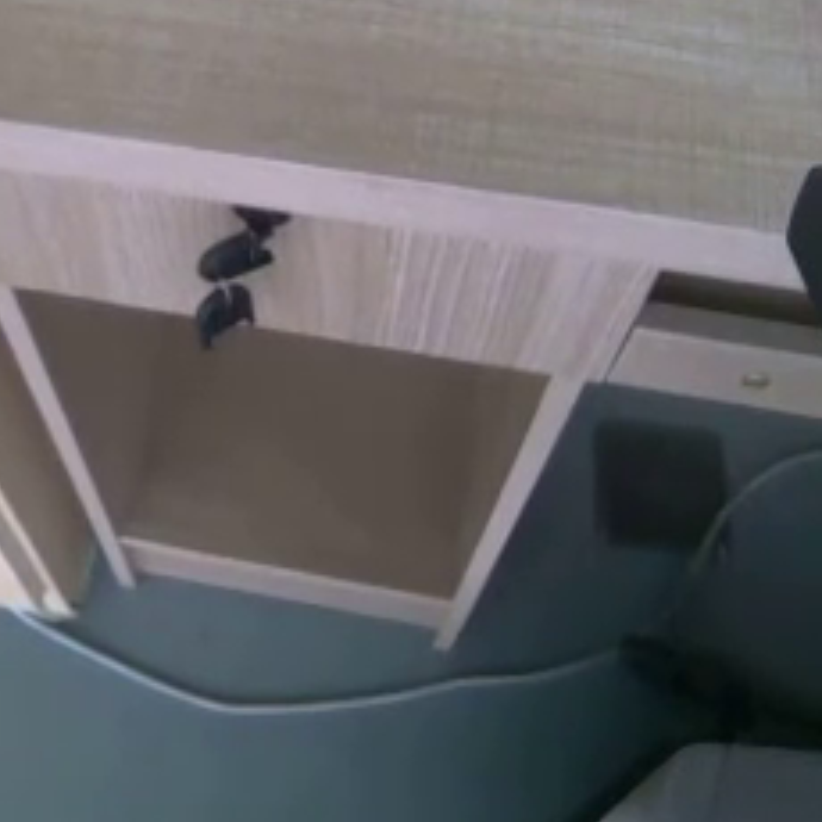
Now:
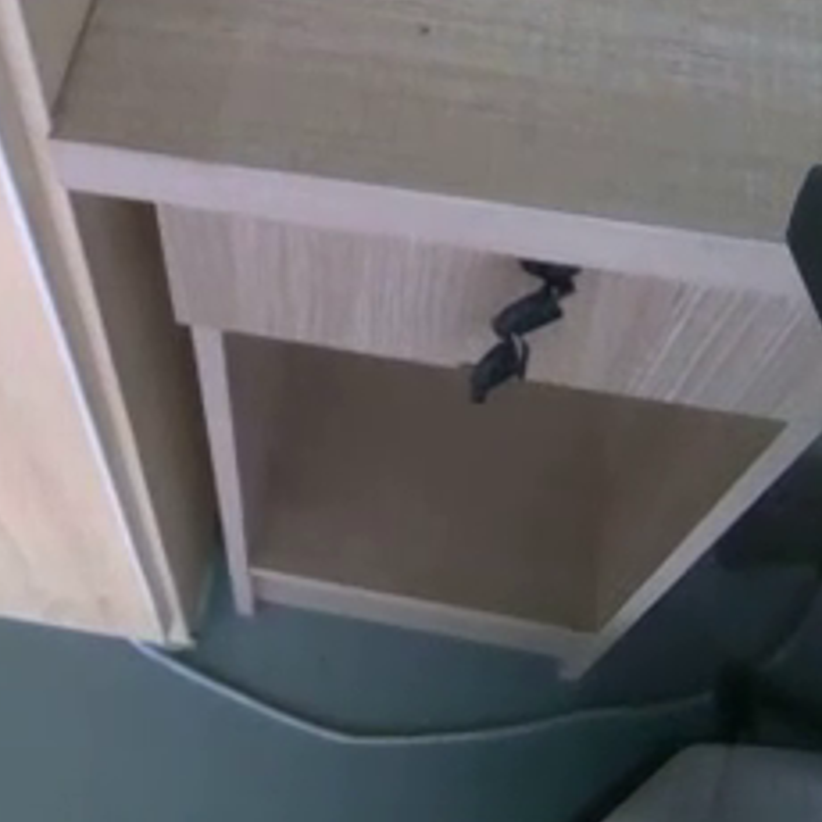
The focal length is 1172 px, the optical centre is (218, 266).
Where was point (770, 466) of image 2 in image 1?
[549, 421]
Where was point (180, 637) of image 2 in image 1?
[57, 607]
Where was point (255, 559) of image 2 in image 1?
[125, 529]
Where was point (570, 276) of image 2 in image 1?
[275, 222]
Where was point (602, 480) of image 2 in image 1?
[468, 453]
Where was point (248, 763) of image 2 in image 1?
[122, 730]
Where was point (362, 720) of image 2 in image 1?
[236, 689]
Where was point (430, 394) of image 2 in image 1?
[306, 370]
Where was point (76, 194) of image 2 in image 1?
out of view
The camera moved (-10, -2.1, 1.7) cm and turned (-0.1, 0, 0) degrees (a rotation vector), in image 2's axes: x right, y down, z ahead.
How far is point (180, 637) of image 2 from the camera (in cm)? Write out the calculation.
In image 1: (57, 607)
Lens distortion: small
Corrected for the turn = (57, 607) rotated by (0.1, 0, 0) degrees = (57, 605)
Disparity in x = 57 - 180 = -123 px
Pixels from centre = 57 - 218 = -161 px
Depth = (focal length · move right - pixels from centre · move ahead) / disparity = (1172 · (-10) - (-161) · 1.7) / (-123) = (-11720 - (-273.7)) / (-123) = -11446.3 / (-123) = 93.1 cm
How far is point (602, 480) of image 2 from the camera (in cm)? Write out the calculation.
In image 1: (468, 453)
Lens distortion: small
Corrected for the turn = (468, 453) rotated by (0.1, 0, 0) degrees = (468, 451)
Disparity in x = 468 - 602 = -134 px
Pixels from centre = 468 - 218 = 250 px
Depth = (focal length · move right - pixels from centre · move ahead) / disparity = (1172 · (-10) - 250 · 1.7) / (-134) = (-11720 - 425) / (-134) = -12145 / (-134) = 90.6 cm
